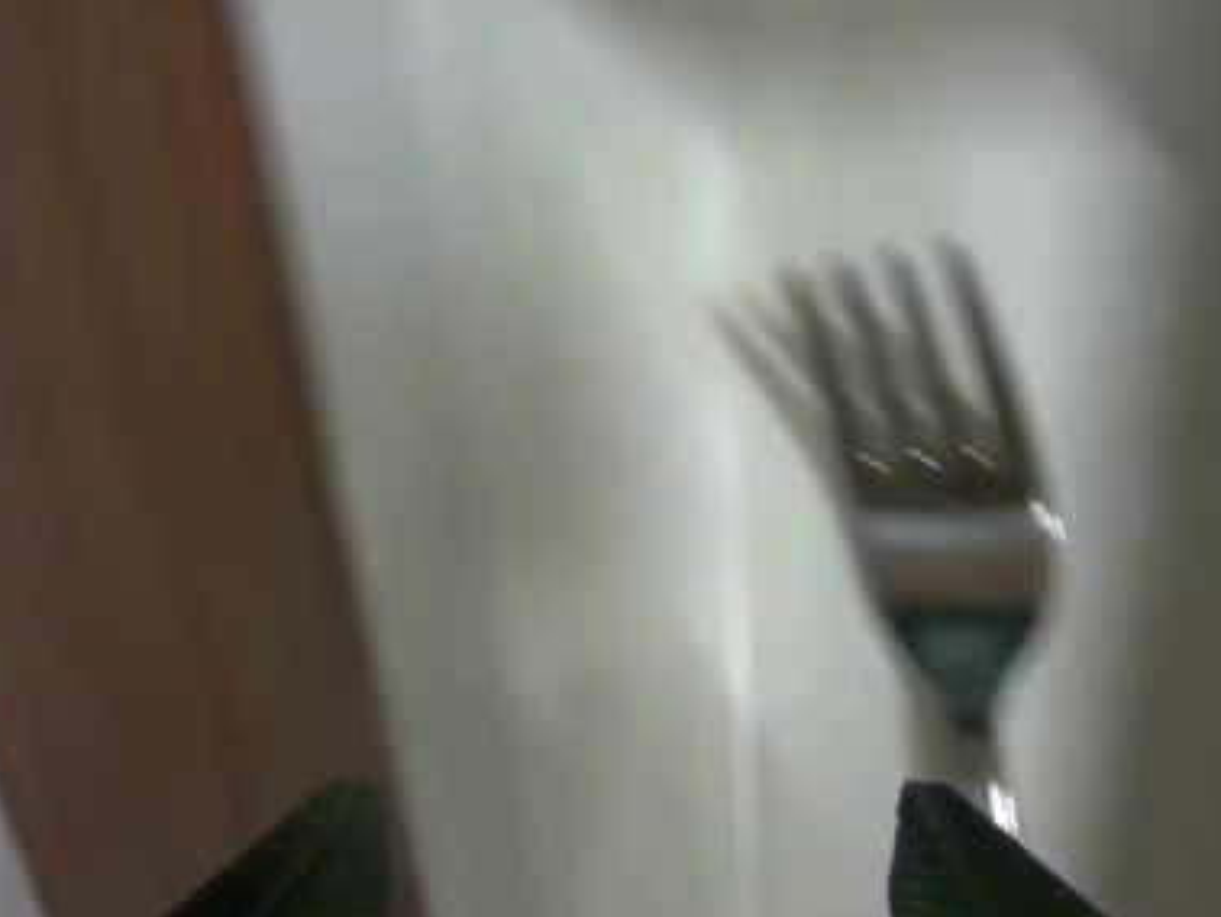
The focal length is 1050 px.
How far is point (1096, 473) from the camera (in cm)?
13.1
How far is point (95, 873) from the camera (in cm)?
30.6
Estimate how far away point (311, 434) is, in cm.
19.4
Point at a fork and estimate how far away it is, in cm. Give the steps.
Pixel: (954, 524)
Edge pixels: (859, 566), (1046, 504)
Span in the image = √((1046 − 859)² + (566 − 504)²) = 197 px
Physical span ≈ 2.7 cm
Distance from the camera = focal length × physical span ÷ span in the image = 1050 × 2.7 ÷ 197 = 14.4 cm
